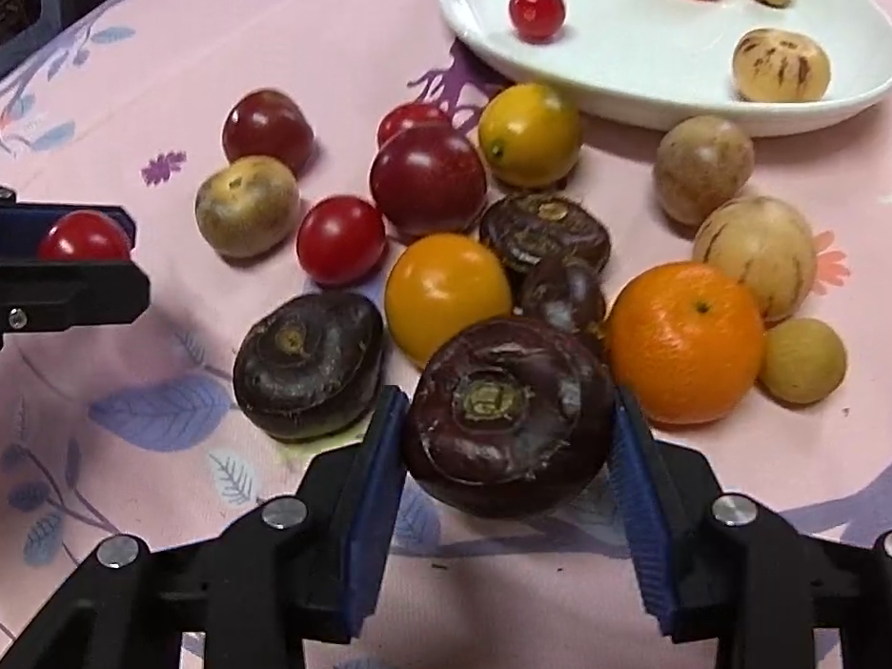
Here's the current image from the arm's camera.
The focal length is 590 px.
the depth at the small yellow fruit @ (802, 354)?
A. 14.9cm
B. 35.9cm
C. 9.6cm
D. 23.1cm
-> A
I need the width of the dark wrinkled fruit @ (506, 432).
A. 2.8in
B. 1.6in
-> B
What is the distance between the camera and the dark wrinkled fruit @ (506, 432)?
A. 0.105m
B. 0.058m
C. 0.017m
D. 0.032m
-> A
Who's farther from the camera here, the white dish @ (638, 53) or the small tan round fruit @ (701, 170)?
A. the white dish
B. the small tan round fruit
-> A
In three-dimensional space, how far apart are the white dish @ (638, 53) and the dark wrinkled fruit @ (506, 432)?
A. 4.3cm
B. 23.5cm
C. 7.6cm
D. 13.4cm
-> B
